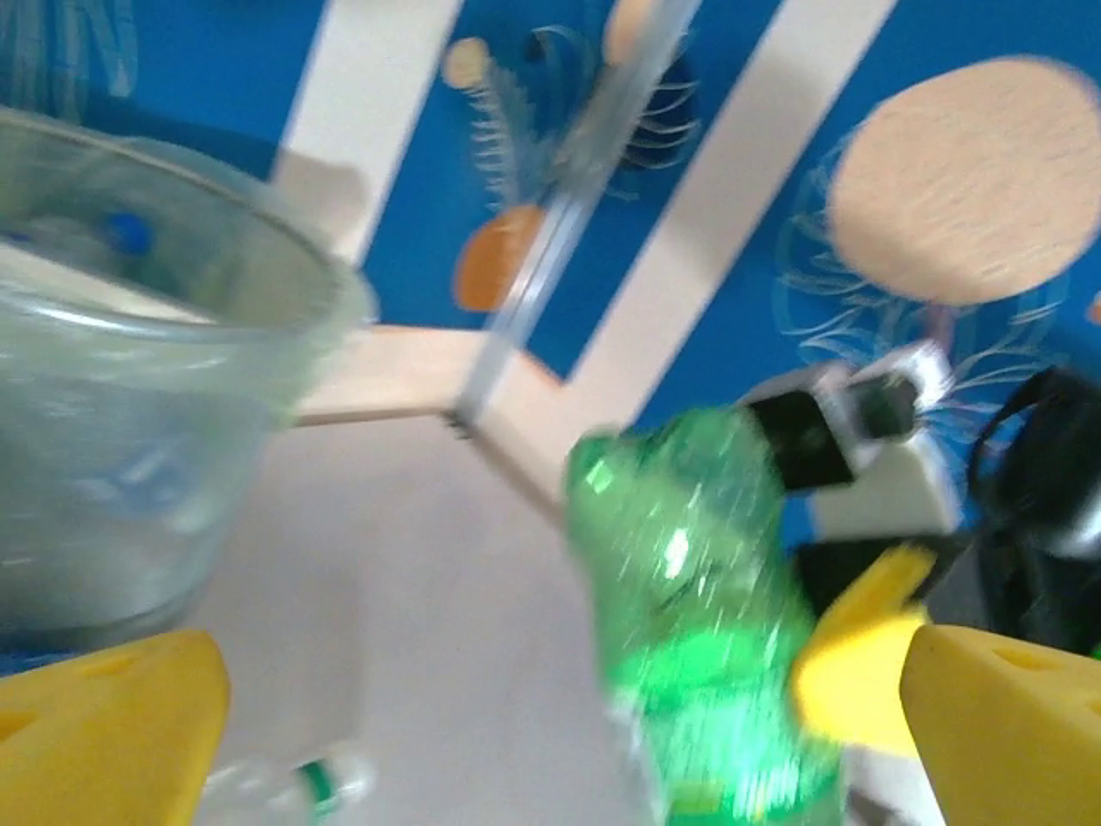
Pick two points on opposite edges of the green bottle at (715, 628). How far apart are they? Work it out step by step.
True size ≈ 5.7 cm
Endpoints: (598, 657), (808, 607)
Size in pixels = √((808 - 598)² + (657 - 607)²) = 216 px
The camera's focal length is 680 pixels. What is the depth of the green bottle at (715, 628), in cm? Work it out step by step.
Distance from the camera = focal length × true size / size in pixels = 680 × 5.7 / 216 = 17.9 cm
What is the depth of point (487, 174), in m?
0.79
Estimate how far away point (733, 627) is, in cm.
16.4
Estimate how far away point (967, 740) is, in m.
0.08
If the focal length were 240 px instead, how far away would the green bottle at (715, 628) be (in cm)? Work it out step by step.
Distance from the camera = focal length × true size / size in pixels = 240 × 5.7 / 216 = 6.3 cm
